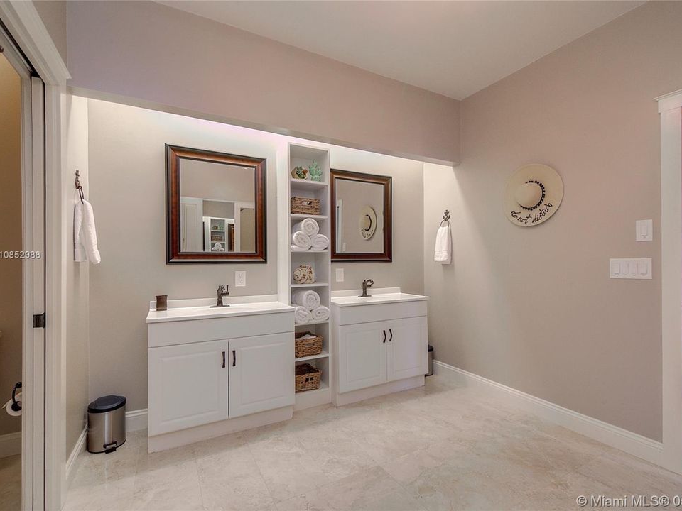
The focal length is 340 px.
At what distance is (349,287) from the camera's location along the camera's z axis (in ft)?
11.6

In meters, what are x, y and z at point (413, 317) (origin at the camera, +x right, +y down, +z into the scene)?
(0.72, 0.62, 3.34)

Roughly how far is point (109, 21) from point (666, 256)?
3.62m

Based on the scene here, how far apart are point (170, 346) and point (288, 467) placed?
3.59 feet

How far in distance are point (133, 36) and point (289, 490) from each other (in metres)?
2.83

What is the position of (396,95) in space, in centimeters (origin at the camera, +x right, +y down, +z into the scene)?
(51, -145, 303)

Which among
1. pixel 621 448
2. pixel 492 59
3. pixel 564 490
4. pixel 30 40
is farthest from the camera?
pixel 492 59

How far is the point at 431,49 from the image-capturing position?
8.42ft

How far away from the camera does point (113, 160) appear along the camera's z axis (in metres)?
2.54

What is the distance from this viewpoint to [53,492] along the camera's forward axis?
1677 mm

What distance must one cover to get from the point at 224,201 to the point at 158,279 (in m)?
0.81

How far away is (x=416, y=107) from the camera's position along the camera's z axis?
315 centimetres

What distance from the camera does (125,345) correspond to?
258 cm

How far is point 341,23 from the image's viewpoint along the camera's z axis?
2.30 meters

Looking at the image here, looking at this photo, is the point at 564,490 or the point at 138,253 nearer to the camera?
the point at 564,490

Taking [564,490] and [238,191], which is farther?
[238,191]

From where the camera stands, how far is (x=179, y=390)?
2.30 m

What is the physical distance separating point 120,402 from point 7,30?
2.19 metres

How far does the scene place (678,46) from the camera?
6.43 ft

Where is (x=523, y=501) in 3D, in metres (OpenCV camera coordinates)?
(0.96, 1.30, 1.75)

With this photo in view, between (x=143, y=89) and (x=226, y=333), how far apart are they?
66.0 inches

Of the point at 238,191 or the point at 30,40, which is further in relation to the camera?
the point at 238,191

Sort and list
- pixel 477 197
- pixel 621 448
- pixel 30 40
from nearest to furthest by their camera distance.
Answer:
pixel 30 40 < pixel 621 448 < pixel 477 197
